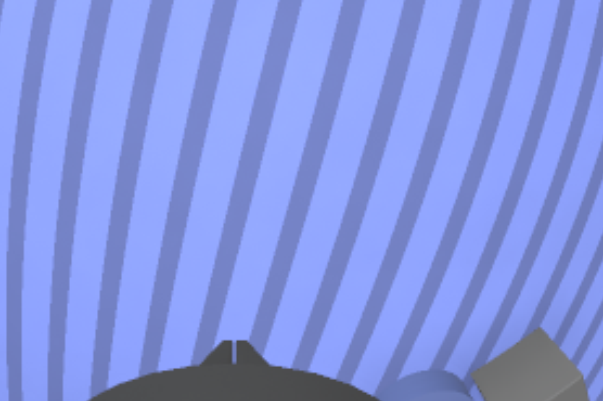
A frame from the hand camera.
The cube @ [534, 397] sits 7 inches from the gripper's fingertips.
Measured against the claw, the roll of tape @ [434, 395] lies right.
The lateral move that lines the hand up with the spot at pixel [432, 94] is 3 inches to the right.
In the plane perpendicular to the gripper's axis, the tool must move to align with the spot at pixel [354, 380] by 3 inches to the right and 3 inches down.
